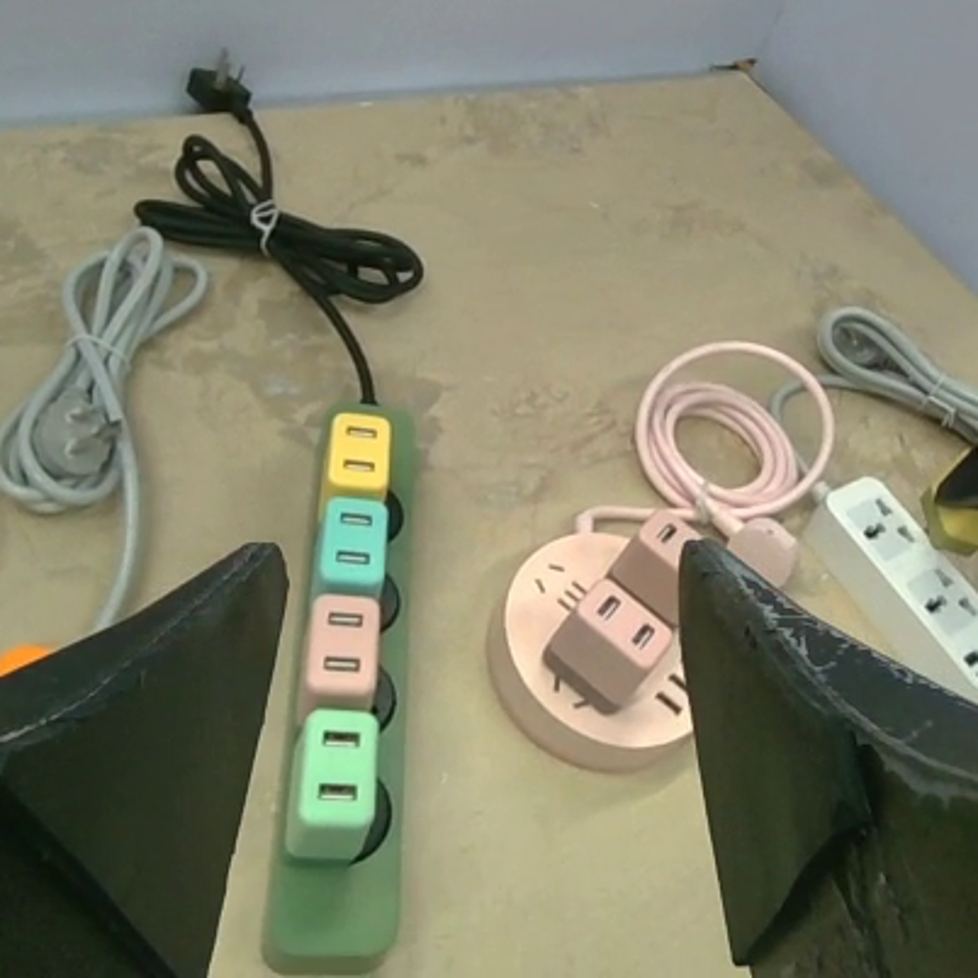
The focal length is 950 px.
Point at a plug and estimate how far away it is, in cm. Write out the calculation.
Position in the image: (609, 643)
Endpoints: (569, 614), (648, 678)
Apparent size = √((648 − 569)² + (678 − 614)²) = 102 px
Physical size ≈ 4.1 cm
Depth = focal length × physical size ÷ apparent size = 950 × 4.1 ÷ 102 = 38.2 cm
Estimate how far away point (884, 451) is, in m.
0.618
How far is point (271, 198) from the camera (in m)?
0.600
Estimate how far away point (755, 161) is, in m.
0.814
